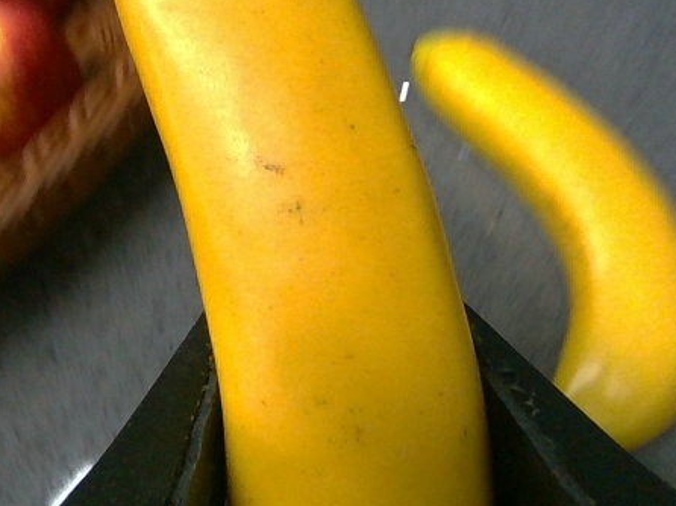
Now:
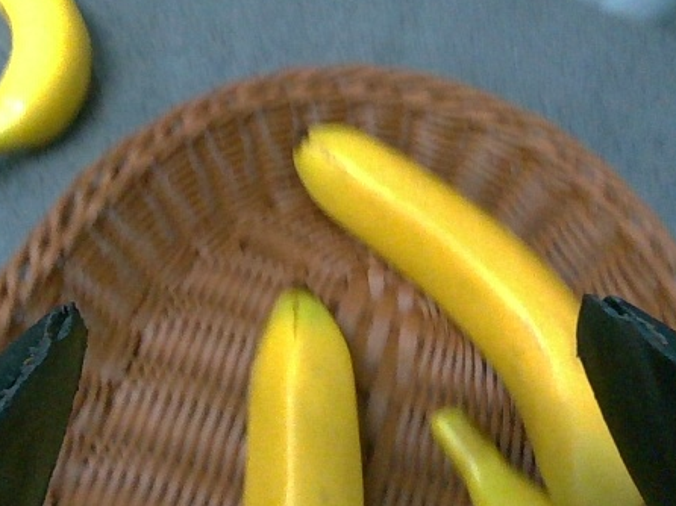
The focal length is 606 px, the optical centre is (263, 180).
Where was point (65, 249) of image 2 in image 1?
out of view
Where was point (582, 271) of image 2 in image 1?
out of view
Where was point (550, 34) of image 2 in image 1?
out of view
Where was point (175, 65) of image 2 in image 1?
out of view
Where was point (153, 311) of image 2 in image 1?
out of view
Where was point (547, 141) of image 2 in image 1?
out of view
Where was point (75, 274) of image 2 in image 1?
out of view
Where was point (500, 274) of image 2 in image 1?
out of view
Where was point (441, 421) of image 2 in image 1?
out of view
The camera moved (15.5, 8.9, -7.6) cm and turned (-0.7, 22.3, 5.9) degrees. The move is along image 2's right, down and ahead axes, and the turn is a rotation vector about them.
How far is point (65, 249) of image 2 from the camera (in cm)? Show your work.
Same point in image 1: out of view, so can't triangulate
Depth by eye ~ 21.6 cm
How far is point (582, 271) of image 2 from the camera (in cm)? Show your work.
Same point in image 1: out of view, so can't triangulate
Depth by eye ~ 25.2 cm
